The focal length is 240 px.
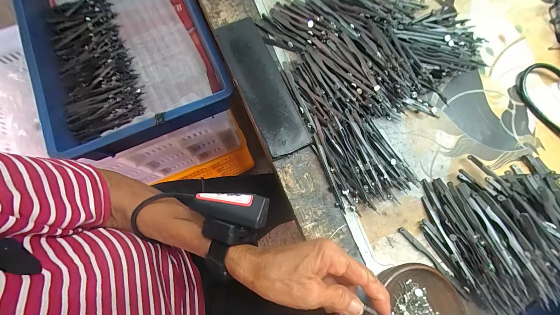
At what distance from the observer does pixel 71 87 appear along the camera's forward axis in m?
0.412

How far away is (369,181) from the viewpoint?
29.3 cm

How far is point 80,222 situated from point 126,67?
0.309 meters

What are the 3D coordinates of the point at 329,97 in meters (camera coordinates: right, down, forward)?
(0.065, -0.080, 0.314)

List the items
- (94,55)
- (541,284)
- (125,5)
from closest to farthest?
(541,284)
(94,55)
(125,5)

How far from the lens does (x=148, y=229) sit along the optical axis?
252 millimetres

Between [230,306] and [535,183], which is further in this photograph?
[230,306]

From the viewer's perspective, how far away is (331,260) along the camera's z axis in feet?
0.657

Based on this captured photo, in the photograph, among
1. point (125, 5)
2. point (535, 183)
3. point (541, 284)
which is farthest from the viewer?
point (125, 5)

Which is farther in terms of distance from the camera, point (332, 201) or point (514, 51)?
point (514, 51)

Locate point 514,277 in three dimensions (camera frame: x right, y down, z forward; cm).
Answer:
(24.3, 12.4, 24.7)

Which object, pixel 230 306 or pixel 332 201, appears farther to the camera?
pixel 230 306

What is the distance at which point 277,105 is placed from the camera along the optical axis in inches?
12.60

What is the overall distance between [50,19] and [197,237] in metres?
0.535

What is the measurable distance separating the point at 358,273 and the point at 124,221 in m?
0.246

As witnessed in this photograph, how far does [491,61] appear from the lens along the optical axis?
361mm

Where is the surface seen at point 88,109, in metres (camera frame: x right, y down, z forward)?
(-0.311, -0.078, 0.387)

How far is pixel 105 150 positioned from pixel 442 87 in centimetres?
52.2

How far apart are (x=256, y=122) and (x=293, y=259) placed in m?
0.176

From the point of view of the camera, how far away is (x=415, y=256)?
0.948 ft

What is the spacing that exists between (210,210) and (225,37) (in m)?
0.256

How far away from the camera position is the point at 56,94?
0.391 meters

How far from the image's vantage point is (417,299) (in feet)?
0.875
